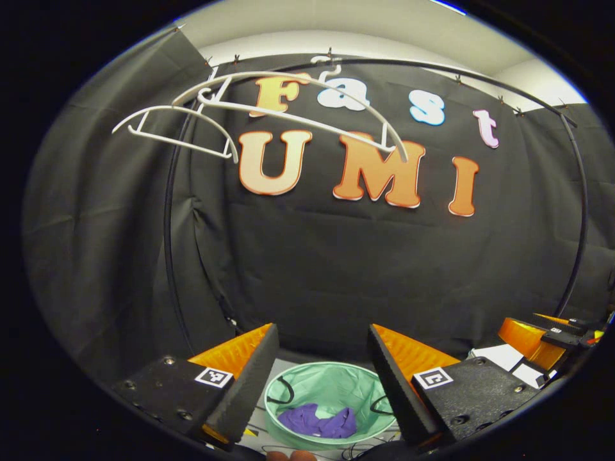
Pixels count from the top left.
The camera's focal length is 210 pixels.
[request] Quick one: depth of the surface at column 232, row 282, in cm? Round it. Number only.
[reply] 93
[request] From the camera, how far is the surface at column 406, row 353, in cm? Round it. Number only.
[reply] 9
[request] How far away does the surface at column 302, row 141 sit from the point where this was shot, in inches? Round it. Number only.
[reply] 29
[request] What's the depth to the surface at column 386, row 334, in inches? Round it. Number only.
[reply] 5
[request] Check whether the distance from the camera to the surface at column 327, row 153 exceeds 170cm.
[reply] No
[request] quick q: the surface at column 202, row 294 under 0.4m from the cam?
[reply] No
